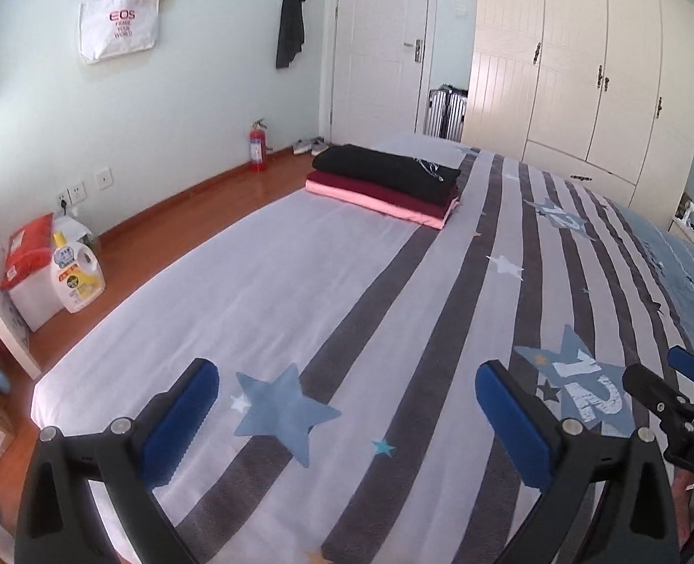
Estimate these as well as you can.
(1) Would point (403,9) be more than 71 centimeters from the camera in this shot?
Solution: yes
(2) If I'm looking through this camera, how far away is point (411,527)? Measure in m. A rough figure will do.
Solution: Close to 0.17 meters.
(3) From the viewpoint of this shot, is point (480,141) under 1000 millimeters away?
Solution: no
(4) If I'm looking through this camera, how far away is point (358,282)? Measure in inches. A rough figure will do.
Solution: It's 16 inches away.
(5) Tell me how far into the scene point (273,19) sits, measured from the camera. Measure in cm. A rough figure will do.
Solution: 147 centimeters.
